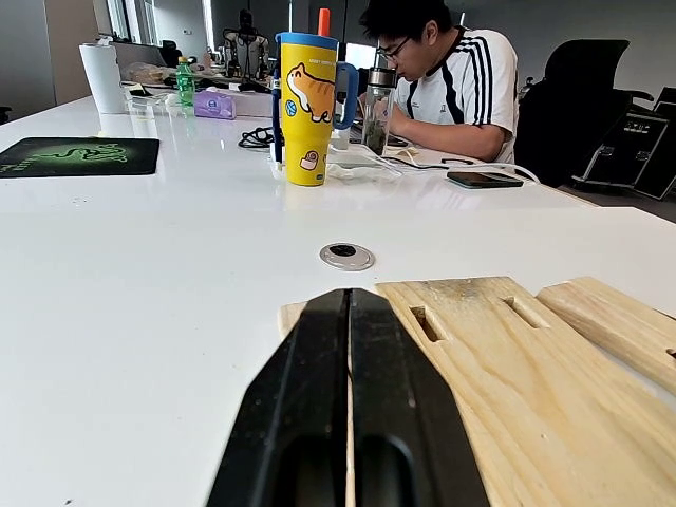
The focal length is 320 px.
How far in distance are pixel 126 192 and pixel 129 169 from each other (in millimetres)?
111

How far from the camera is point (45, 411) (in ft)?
0.533

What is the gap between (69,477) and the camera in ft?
0.454

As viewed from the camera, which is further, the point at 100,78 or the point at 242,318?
the point at 100,78

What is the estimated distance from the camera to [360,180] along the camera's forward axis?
574 millimetres

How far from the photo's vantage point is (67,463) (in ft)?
0.470

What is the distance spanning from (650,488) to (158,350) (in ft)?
0.854

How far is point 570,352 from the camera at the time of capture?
19.8 centimetres

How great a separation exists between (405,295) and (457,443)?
0.606 ft

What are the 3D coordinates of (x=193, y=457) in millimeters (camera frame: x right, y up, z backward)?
(-71, -86, -152)

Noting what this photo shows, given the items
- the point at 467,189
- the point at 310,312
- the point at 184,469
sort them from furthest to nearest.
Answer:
the point at 467,189 > the point at 184,469 > the point at 310,312

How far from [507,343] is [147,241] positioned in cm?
32.7

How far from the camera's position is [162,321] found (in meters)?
0.224

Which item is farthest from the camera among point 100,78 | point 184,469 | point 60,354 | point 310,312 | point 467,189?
point 100,78

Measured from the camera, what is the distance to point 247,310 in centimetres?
24.3

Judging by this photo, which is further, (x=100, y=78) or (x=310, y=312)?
(x=100, y=78)

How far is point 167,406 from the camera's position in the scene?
6.77 inches

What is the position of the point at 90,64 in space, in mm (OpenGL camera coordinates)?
(-638, 532, -795)

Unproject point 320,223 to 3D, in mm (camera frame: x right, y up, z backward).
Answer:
(-30, 66, -395)

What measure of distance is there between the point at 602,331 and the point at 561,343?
0.059 meters

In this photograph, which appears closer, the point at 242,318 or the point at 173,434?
the point at 173,434

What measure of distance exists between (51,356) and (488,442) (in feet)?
0.807

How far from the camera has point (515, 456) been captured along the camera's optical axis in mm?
137
